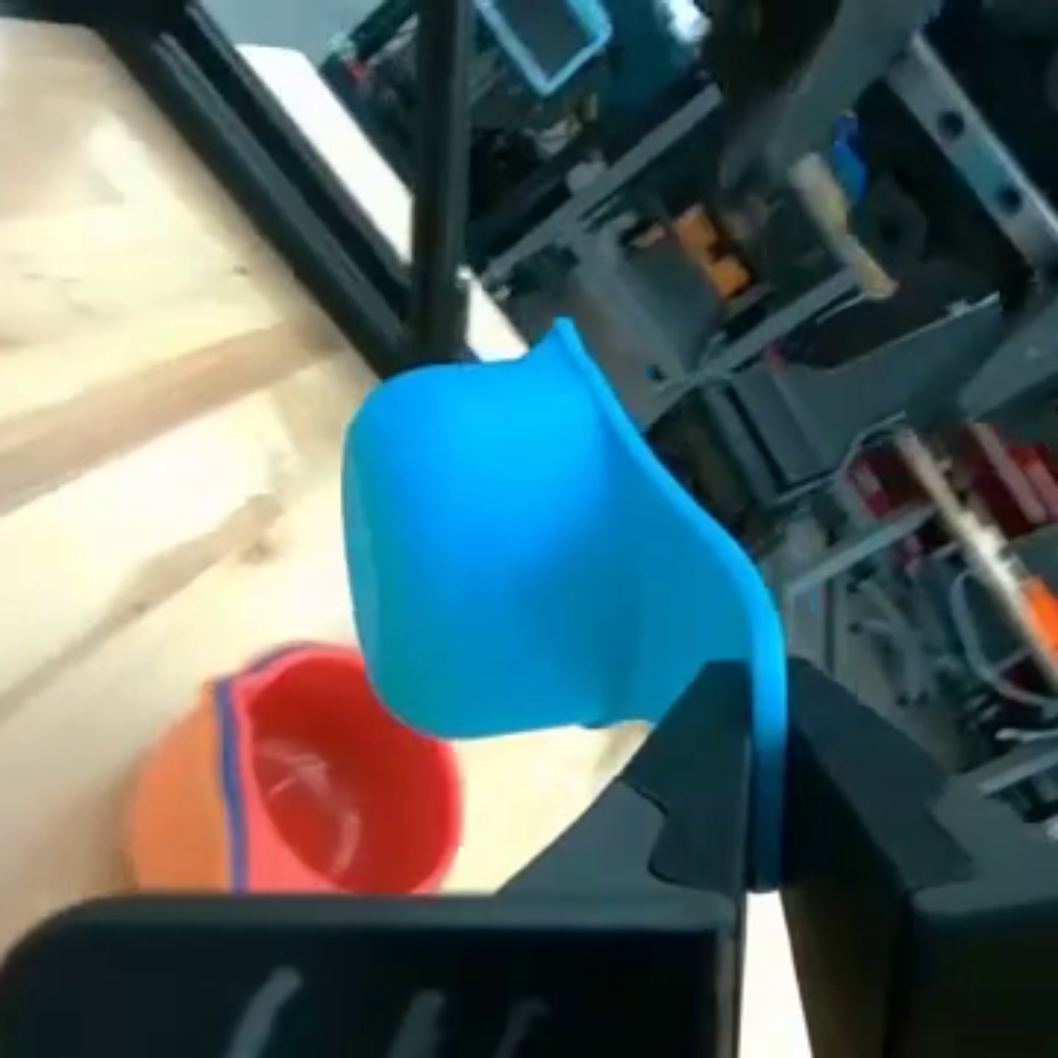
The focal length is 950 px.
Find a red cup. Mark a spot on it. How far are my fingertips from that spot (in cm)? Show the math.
Where the fingertips would meet: at (742, 697), depth ≈ 10.9 cm
Red cup: at (298, 797), depth ≈ 28.9 cm
Forward = object depth − fingertip depth = 28.9 − 10.9 = 18.0 cm
Right of the fingertips ≈ -11.8 cm
Down from the fingertips ≈ 6.2 cm
Straight-line distance = √(forward² + right² + down²) = √(18.0² + (-11.8)² + 6.2²) = 22.4 cm
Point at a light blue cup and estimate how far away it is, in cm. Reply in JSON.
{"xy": [559, 586], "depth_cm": 12.5}
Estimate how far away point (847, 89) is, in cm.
18.7
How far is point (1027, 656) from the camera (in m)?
3.505
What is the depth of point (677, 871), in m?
0.061
